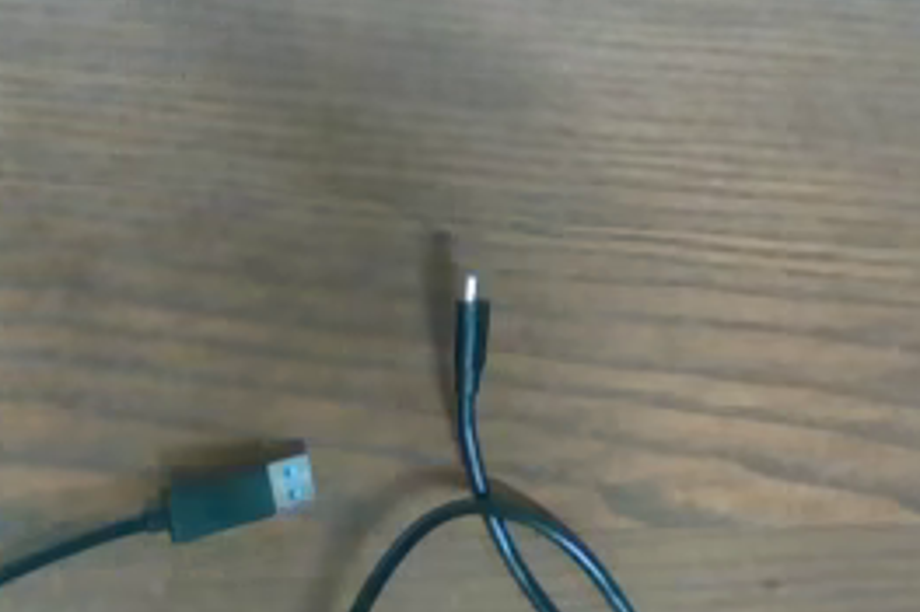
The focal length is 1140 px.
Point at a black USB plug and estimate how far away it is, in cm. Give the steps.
Position in the image: (222, 501)
Opposite edges: (162, 515), (308, 479)
Span in the image = √((308 − 162)² + (515 − 479)²) = 150 px
Physical span ≈ 3.9 cm
Depth = focal length × physical span / span in the image = 1140 × 3.9 / 150 = 29.6 cm
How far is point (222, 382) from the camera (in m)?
0.31
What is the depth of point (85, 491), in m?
0.29
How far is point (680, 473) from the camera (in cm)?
32.9
